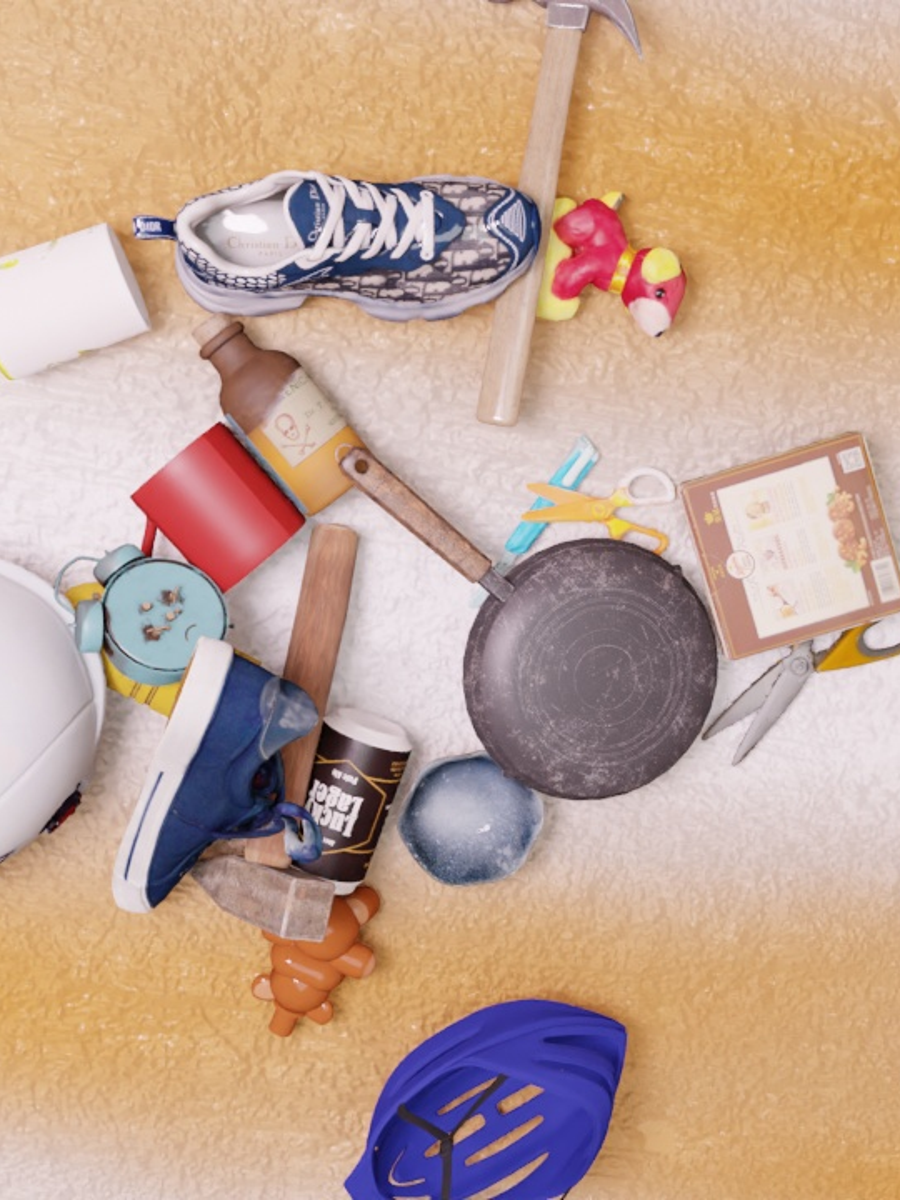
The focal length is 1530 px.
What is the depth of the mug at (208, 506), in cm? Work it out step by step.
Edges: (174, 457), (263, 562)
Physical size ≈ 10.0 cm
Apparent size = √((263 - 174)² + (562 - 457)²) = 138 px
Depth = focal length · physical size / apparent size = 1530 · 10.0 / 138 = 110.9 cm
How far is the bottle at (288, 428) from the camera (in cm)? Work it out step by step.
Edges: (205, 324), (345, 492)
Physical size ≈ 16.0 cm
Apparent size = √((345 - 205)² + (492 - 324)²) = 219 px
Depth = focal length · physical size / apparent size = 1530 · 16.0 / 219 = 111.8 cm
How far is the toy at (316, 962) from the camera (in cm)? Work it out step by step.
Edges: (254, 979), (377, 912)
Physical size ≈ 10.9 cm
Apparent size = √((377 - 254)² + (979 - 912)²) = 140 px
Depth = focal length · physical size / apparent size = 1530 · 10.9 / 140 = 119.1 cm
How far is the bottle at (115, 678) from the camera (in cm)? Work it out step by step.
Edges: (64, 590), (169, 715)
Physical size ≈ 12.1 cm
Apparent size = √((169 - 64)² + (715 - 590)²) = 163 px
Depth = focal length · physical size / apparent size = 1530 · 12.1 / 163 = 113.6 cm
